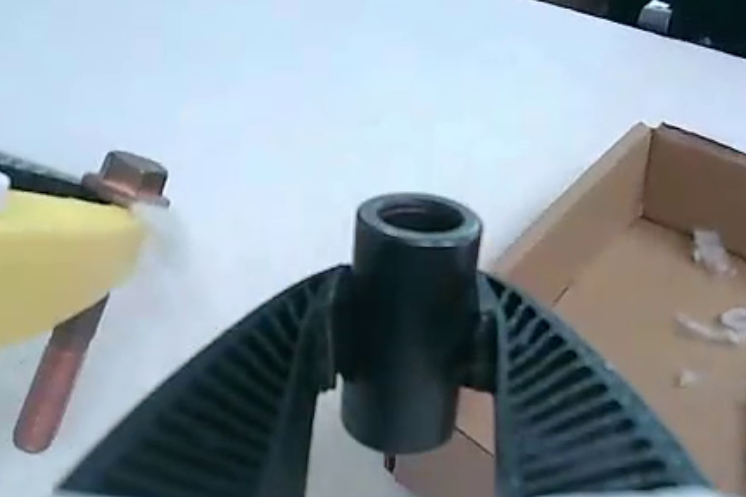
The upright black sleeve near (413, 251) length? 44 mm
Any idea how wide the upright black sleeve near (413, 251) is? 20 mm
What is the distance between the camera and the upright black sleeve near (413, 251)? 119 mm
